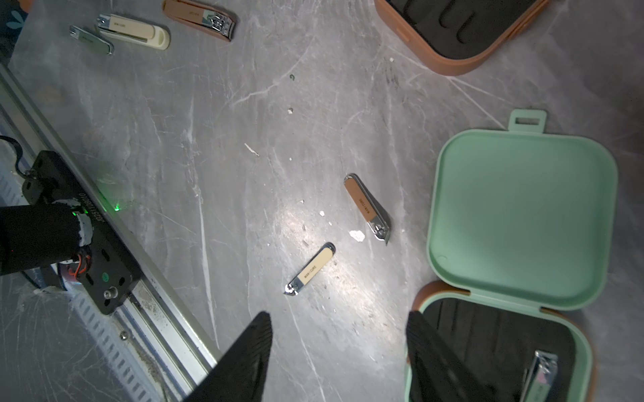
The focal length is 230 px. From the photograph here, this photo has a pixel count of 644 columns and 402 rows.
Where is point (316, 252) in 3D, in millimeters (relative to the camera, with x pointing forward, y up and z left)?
(204, -46, 9)

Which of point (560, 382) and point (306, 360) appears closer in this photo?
point (560, 382)

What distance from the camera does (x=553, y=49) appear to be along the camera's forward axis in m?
0.153

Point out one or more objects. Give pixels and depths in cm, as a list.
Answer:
- grey marble-patterned table [174, 121]: 24.0 cm
- open brown case [449, 66]: 15.6 cm
- metal clipper [540, 376]: 16.0 cm
- brown clipper [368, 208]: 18.2 cm
- cream clipper [311, 268]: 19.9 cm
- open mint green case [522, 215]: 16.4 cm

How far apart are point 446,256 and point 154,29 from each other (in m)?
0.341

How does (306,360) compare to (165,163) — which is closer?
(306,360)

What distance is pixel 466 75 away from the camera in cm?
16.7

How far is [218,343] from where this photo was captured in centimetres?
23.9

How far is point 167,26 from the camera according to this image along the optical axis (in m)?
0.237

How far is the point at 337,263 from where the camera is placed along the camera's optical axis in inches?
7.89

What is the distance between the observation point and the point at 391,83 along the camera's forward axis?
182mm

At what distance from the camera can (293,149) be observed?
0.206m

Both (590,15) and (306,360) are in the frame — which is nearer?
(590,15)

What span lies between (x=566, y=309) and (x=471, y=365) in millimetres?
74

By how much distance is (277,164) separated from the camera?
0.211m

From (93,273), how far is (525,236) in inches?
17.20

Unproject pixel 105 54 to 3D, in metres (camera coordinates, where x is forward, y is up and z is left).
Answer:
(0.261, 0.155, 0.257)

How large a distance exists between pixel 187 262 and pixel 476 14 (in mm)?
325
